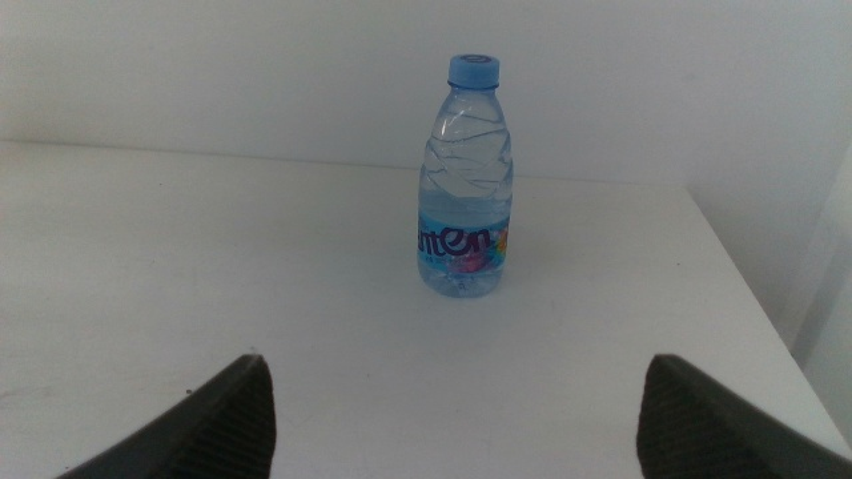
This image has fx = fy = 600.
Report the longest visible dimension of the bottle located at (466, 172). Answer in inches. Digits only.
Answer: 6.6
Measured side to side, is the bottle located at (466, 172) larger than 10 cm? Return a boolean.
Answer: false
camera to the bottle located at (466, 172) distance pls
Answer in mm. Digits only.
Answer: 392
